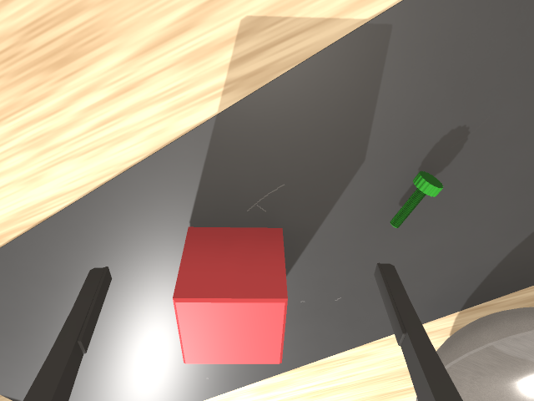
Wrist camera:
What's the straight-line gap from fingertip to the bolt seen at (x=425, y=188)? Roughly 11.1 centimeters.
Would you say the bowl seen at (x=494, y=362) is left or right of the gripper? Right.
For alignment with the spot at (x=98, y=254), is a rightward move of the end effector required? No.
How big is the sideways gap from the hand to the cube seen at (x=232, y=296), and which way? Left: 0.8 centimeters.
